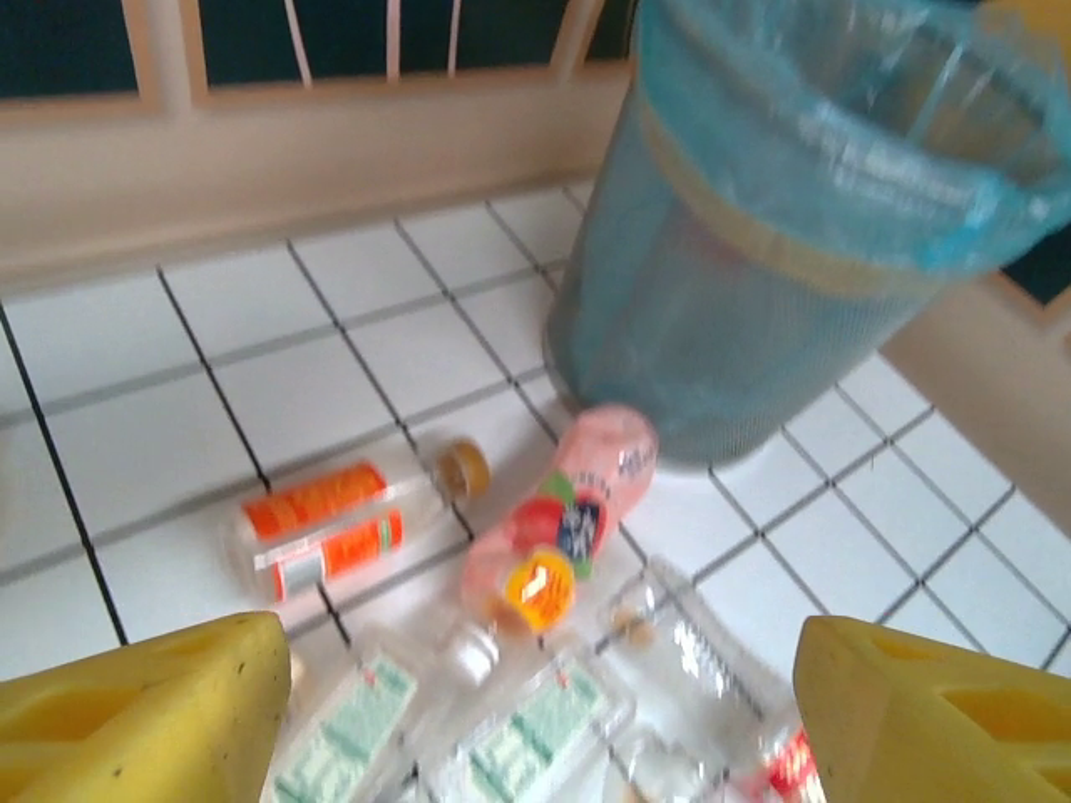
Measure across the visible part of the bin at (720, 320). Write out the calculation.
True size: about 26.4 cm
Opposite edges: (578, 234), (1045, 234)
Size in pixels = 1045 - 578 = 467 px
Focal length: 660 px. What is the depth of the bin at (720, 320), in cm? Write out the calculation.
Distance = focal length * true size / size in pixels = 660 * 26.4 / 467 = 37.3 cm
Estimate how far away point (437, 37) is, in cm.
52.9
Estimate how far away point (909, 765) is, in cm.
6.7
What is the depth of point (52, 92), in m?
0.405
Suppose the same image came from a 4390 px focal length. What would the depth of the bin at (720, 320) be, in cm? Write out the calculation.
Distance = focal length * true size / size in pixels = 4390 * 26.4 / 467 = 248.2 cm
